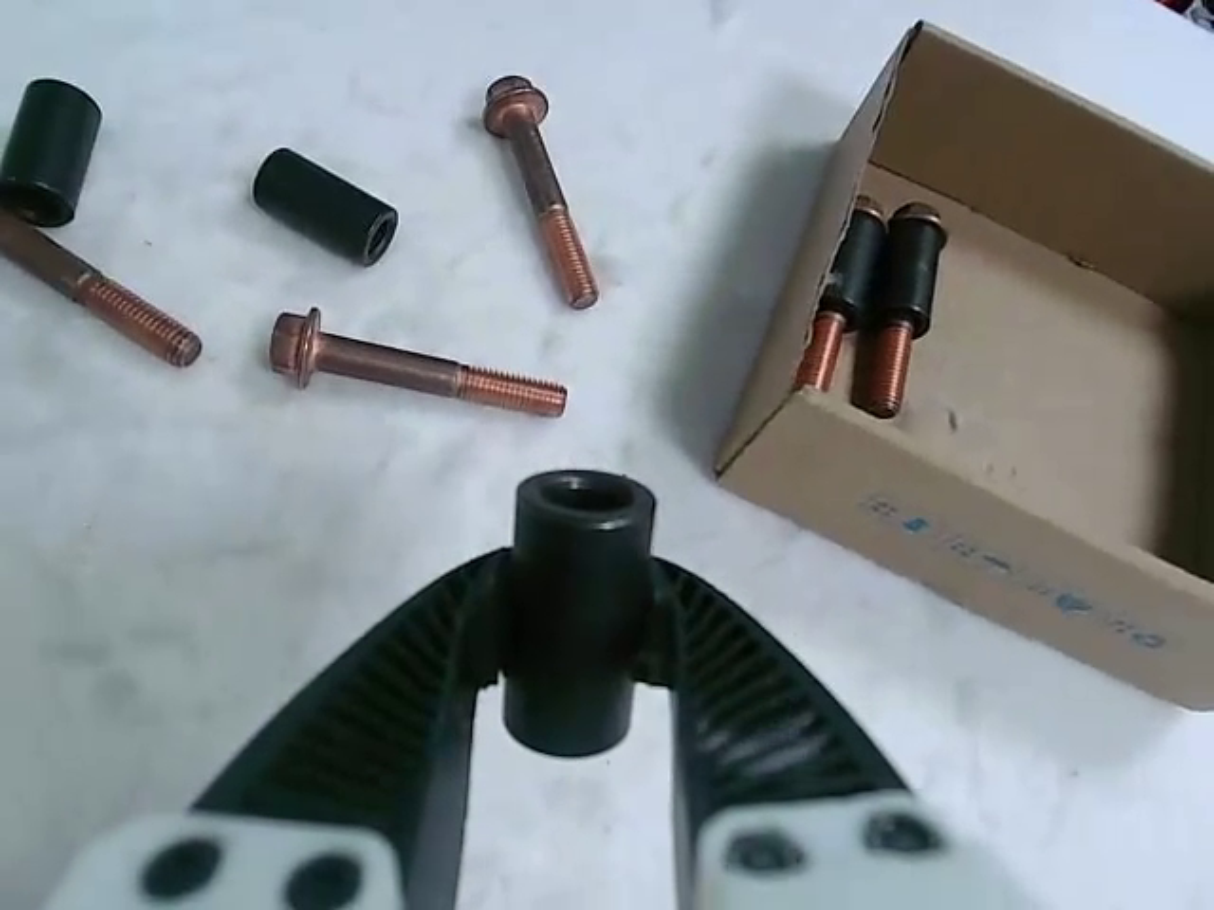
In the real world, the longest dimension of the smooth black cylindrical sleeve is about 1.7 inches.
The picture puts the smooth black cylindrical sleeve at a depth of 4.7 inches.
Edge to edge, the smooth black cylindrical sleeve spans 0.8 inches.
